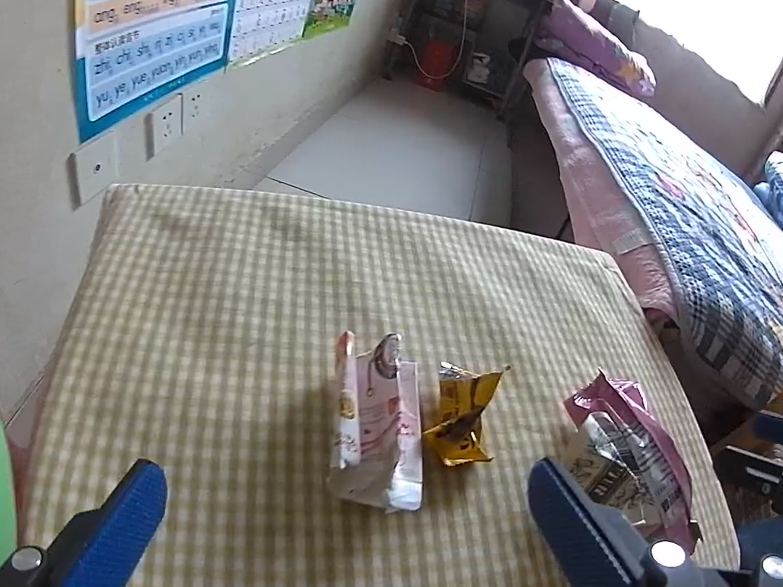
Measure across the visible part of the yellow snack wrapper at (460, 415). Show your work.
True span ~ 5.7 cm
Endpoints: (454, 465), (467, 372)
Span in the image = sqrt((467 - 454)**2 + (465 - 372)**2) = 94 px
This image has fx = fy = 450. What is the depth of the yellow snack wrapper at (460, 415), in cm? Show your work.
Distance = focal length * true span / span in the image = 450 * 5.7 / 94 = 27.3 cm
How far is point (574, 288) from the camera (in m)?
0.412
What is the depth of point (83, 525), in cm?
7.5
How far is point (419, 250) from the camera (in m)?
0.385
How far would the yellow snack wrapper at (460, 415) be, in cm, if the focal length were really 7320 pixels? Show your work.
Distance = focal length * true span / span in the image = 7320 * 5.7 / 94 = 443.9 cm
